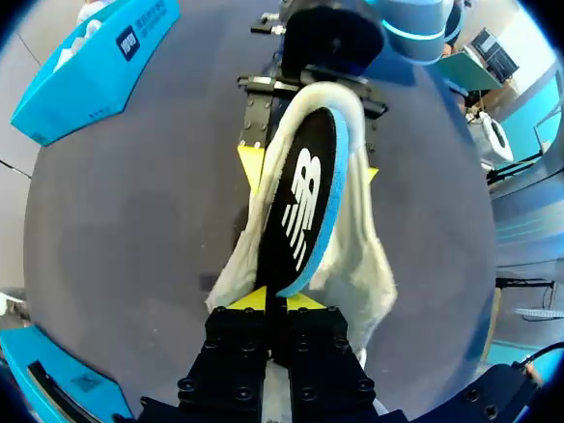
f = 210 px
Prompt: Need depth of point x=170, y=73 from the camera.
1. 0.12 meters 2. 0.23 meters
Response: 2. 0.23 meters

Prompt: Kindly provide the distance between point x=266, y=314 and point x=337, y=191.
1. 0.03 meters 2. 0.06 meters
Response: 2. 0.06 meters

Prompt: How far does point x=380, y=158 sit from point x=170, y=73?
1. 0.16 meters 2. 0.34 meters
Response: 2. 0.34 meters

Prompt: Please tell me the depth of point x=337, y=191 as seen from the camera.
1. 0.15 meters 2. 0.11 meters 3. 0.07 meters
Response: 3. 0.07 meters

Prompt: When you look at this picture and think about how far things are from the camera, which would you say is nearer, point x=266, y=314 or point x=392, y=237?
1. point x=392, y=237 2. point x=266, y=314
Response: 2. point x=266, y=314

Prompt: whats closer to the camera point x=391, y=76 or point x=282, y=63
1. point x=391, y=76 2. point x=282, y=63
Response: 2. point x=282, y=63

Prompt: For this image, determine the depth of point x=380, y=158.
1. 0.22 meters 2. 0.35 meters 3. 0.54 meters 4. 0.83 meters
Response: 1. 0.22 meters

